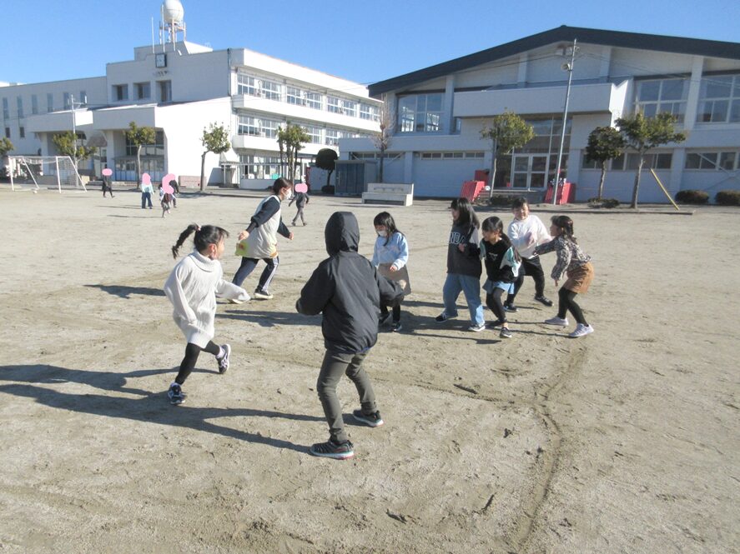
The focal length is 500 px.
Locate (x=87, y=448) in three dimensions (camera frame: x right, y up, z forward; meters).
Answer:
(-1.86, -1.13, 3.30)

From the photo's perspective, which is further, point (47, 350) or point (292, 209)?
point (292, 209)

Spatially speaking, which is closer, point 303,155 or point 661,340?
point 661,340

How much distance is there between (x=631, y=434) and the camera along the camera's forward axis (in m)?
3.69

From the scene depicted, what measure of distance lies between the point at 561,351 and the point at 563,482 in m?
2.60

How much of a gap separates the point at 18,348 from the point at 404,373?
3887 mm

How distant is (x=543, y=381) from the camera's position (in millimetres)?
4645

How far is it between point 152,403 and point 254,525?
1.79m

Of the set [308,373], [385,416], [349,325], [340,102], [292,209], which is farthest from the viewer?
[340,102]

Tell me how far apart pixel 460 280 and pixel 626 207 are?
86.0 feet

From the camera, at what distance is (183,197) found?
3519 centimetres

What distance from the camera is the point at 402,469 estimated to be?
320cm

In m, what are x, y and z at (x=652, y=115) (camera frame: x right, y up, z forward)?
(19.08, 10.92, 33.84)

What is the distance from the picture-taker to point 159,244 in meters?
12.2

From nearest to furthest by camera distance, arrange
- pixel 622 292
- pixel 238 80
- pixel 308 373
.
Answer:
1. pixel 308 373
2. pixel 622 292
3. pixel 238 80

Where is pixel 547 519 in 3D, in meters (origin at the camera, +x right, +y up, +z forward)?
(0.98, -1.33, 2.76)

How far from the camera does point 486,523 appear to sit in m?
2.71

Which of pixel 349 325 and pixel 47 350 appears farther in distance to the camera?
pixel 47 350

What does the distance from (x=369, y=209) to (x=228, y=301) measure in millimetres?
20393

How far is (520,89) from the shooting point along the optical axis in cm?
3438

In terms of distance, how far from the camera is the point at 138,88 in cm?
5728

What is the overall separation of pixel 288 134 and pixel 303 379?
41043 millimetres

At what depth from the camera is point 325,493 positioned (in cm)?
292
